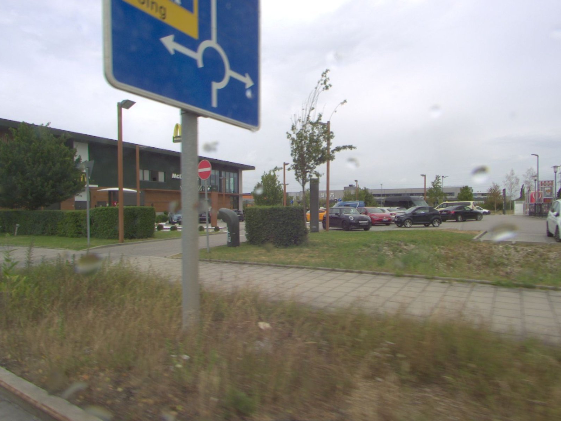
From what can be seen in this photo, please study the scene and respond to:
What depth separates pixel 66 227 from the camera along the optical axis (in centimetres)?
1933

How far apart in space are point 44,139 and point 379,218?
2270 cm

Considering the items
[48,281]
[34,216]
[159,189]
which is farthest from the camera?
[159,189]

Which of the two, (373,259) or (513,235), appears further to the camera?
(513,235)

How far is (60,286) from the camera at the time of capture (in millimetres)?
5911

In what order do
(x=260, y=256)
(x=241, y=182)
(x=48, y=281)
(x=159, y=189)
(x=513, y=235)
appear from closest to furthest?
(x=48, y=281) → (x=260, y=256) → (x=513, y=235) → (x=159, y=189) → (x=241, y=182)

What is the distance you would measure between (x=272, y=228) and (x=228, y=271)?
189 inches

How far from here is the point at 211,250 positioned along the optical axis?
36.5ft

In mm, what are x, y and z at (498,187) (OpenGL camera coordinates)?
(47572, 4747, -73183)

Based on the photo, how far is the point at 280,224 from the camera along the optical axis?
12.5 m

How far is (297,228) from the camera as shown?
41.1ft

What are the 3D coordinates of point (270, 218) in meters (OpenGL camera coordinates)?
(-0.37, -0.30, -12.86)

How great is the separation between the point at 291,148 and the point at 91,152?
35836mm

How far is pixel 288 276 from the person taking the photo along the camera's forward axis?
7282 mm

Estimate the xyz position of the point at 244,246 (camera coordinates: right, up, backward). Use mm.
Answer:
(-1302, -1277, -12688)

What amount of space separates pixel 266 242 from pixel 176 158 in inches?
1666

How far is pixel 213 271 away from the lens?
26.8ft

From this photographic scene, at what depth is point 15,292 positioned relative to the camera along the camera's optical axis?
606 cm

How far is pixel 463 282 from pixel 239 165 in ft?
190

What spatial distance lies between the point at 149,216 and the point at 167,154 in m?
33.1

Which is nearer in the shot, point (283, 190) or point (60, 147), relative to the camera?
point (60, 147)

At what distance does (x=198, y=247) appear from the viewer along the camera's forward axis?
4623 mm
